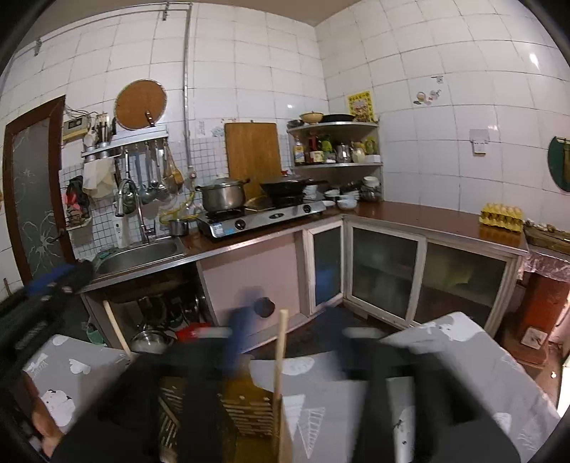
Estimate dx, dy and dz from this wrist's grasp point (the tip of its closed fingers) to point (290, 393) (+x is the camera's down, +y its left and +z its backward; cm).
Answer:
(19.5, -0.6, -12.8)

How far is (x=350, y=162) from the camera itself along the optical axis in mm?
1583

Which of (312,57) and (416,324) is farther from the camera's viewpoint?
(312,57)

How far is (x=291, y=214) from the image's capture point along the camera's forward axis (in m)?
1.22

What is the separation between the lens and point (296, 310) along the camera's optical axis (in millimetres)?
1381

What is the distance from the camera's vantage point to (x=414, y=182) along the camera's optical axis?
1.42 metres

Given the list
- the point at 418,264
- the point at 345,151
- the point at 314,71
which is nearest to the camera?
the point at 418,264

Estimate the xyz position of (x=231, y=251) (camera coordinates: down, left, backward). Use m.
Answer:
(0.082, 0.260, -1.017)

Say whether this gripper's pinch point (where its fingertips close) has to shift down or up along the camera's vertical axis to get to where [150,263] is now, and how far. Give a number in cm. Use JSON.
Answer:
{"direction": "down", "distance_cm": 9.1}

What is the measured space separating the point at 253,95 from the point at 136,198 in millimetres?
1136

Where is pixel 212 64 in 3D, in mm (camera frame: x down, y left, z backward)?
(-1269, 546, -1212)

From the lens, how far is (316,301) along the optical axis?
137.9 centimetres

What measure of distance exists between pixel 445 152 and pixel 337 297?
1299mm

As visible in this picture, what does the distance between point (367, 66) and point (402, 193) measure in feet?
3.77

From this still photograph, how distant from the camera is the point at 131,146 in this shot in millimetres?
1020

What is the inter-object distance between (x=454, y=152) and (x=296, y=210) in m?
1.17

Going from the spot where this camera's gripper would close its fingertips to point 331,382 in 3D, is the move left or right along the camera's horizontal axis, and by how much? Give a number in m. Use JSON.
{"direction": "right", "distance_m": 0.067}

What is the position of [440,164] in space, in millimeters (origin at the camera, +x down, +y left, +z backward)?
(-484, -1079, -1204)

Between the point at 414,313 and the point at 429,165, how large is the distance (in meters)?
1.02

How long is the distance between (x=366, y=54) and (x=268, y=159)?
1316 millimetres

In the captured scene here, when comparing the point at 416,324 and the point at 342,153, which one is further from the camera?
the point at 342,153

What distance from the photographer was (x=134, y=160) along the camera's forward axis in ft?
3.46

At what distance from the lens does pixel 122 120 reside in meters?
0.96

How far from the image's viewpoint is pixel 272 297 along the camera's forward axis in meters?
1.24

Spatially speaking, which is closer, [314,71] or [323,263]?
[323,263]

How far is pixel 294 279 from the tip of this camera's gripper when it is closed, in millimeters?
1204

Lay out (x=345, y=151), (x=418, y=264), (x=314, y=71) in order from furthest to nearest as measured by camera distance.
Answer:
(x=314, y=71), (x=345, y=151), (x=418, y=264)
